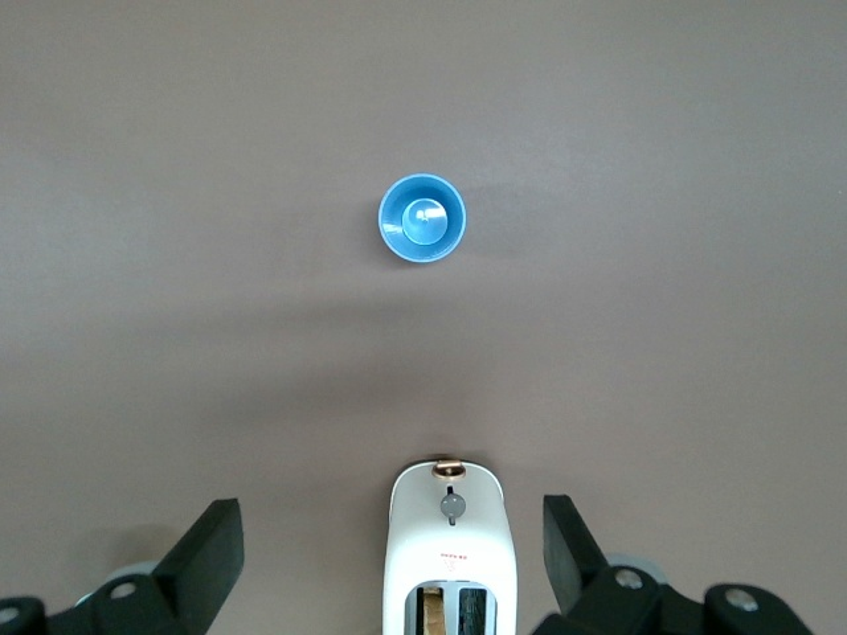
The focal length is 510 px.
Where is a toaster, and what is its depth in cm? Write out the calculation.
Location: (447, 544)
Edges: (387, 547), (512, 547)
Size in pixels = 512 - 387 = 125 px
Real size ≈ 12.5 cm
Distance from the camera = focal length × real size / size in pixels = 510 × 12.5 / 125 = 51.0 cm
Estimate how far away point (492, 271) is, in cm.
59.3
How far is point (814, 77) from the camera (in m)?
0.545
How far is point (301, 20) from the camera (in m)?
0.552
